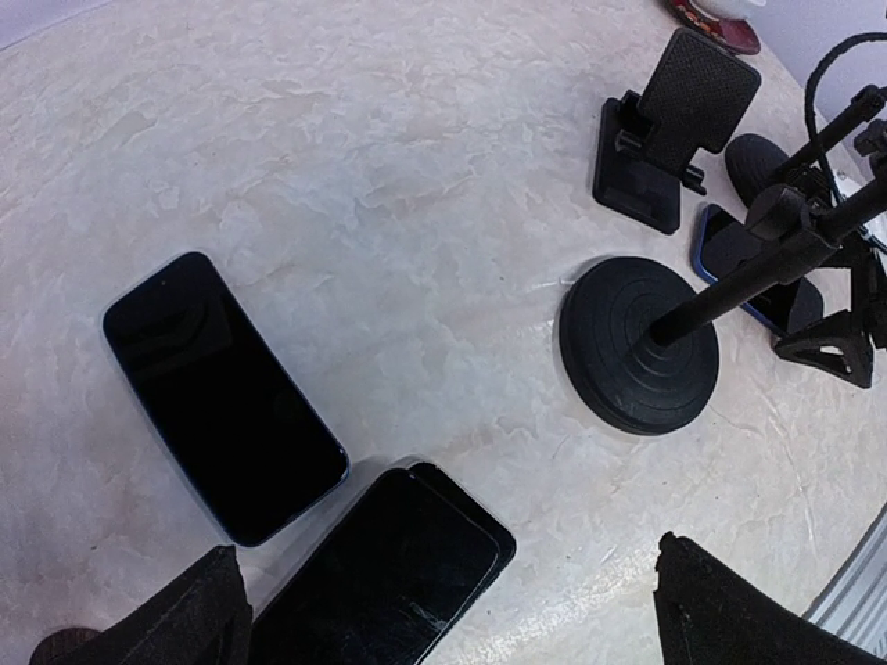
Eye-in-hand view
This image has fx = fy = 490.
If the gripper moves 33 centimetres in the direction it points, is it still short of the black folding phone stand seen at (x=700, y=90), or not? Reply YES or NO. NO
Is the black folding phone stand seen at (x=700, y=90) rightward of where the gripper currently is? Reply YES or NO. YES
